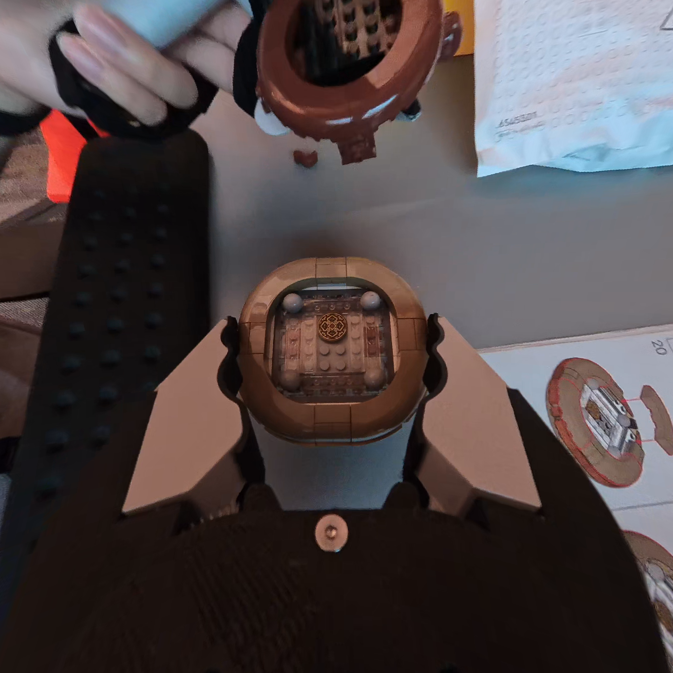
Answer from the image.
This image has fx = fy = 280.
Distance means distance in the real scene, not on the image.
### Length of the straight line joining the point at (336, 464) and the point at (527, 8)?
31.6 centimetres

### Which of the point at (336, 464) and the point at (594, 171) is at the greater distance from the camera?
the point at (594, 171)

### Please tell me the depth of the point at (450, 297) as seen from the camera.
19.9 centimetres

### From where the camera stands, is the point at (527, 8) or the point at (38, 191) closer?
the point at (527, 8)

